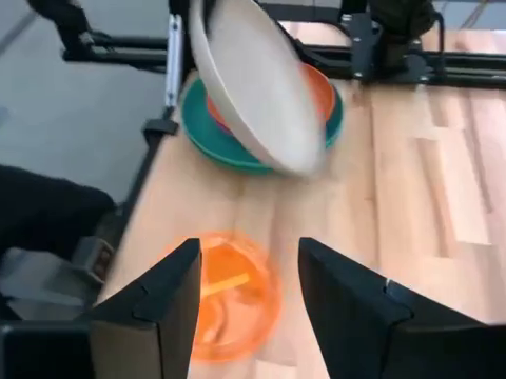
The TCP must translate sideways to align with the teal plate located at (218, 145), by two centimetres to the left.
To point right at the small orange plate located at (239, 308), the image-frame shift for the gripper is down.
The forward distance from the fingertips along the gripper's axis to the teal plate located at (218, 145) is forty-three centimetres.
